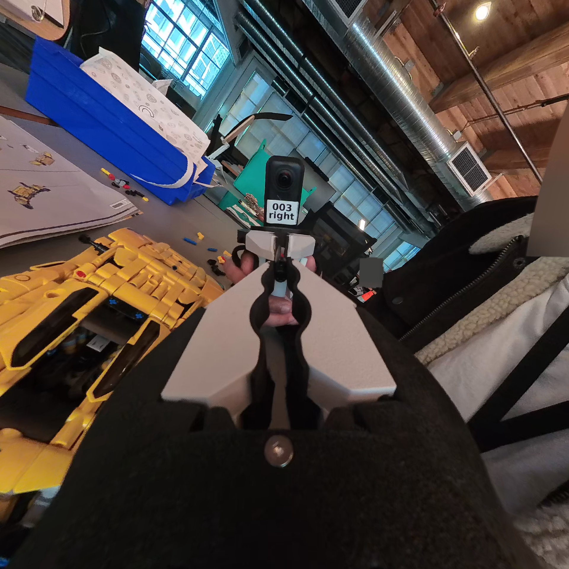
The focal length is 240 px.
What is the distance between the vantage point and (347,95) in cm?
473.1

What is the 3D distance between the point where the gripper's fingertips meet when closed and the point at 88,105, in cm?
50.5

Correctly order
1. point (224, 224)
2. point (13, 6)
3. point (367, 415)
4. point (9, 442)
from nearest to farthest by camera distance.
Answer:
1. point (367, 415)
2. point (9, 442)
3. point (13, 6)
4. point (224, 224)

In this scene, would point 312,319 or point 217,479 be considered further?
point 312,319

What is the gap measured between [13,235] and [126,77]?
50.8 centimetres

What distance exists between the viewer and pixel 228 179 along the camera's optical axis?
1.506m

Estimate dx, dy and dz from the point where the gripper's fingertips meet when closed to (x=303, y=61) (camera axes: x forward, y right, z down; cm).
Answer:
(439.3, 36.4, -423.2)

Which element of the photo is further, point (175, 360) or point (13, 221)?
point (13, 221)

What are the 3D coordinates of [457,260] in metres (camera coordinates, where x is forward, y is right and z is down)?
(0.316, 0.229, -0.032)

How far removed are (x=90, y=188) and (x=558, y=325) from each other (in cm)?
55.6

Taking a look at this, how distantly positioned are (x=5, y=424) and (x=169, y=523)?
96 mm

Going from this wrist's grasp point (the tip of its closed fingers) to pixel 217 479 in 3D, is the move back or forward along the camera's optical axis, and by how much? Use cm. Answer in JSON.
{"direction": "back", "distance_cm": 10.7}

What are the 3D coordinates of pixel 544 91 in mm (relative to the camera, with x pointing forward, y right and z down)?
(2500, 2726, -2025)

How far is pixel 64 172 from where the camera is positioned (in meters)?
0.321

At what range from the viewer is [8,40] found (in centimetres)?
236.7

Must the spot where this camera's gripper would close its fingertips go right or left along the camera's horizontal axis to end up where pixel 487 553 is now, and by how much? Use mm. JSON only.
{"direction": "right", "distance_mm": 32}

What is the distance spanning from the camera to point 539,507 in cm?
14.4

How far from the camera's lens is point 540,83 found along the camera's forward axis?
97.22 inches

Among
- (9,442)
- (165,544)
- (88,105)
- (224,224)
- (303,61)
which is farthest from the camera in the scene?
(303,61)

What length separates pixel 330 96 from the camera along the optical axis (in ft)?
15.560

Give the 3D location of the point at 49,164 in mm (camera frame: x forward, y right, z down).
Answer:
(311, -307, -157)

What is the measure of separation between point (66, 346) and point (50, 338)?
25 millimetres

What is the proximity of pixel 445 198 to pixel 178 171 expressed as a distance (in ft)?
18.836

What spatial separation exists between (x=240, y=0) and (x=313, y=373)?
6.820m

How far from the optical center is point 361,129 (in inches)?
191.36

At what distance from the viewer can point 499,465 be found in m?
0.191

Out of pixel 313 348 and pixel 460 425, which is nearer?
pixel 460 425
